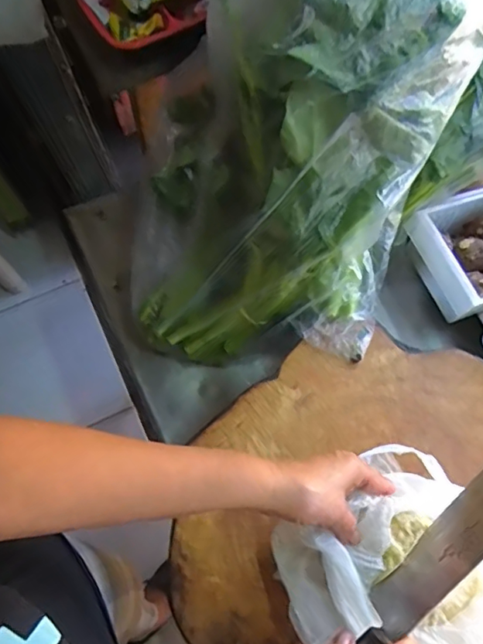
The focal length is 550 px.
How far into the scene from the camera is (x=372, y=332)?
61.4 centimetres

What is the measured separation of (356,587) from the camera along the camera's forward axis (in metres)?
0.426

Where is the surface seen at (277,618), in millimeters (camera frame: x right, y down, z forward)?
(35, 286, 501)

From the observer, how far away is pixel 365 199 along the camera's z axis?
534 mm

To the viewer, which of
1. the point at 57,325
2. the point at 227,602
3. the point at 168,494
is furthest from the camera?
the point at 57,325

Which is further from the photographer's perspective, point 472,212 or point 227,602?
point 472,212

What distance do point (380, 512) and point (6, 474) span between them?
0.992ft

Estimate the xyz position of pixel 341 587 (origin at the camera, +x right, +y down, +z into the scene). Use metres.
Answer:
(0.083, 0.221, 0.434)

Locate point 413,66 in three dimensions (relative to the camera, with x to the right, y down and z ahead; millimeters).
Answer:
(144, -210, 477)

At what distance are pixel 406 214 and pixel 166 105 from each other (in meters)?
0.294

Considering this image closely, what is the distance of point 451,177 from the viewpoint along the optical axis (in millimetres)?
594

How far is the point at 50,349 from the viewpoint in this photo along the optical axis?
1.412m

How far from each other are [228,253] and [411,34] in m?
0.246

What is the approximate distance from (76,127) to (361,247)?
98.6 cm

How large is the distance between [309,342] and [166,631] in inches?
34.07

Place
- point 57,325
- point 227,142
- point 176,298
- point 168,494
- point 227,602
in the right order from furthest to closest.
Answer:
1. point 57,325
2. point 176,298
3. point 227,142
4. point 227,602
5. point 168,494

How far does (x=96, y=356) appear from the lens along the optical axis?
4.545ft

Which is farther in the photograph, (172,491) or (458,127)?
(458,127)

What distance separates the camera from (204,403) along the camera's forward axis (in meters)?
0.689

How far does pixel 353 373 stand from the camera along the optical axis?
1.955 ft

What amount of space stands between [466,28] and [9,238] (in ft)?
4.415

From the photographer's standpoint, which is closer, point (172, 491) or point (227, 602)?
point (172, 491)

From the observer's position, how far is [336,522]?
422 millimetres
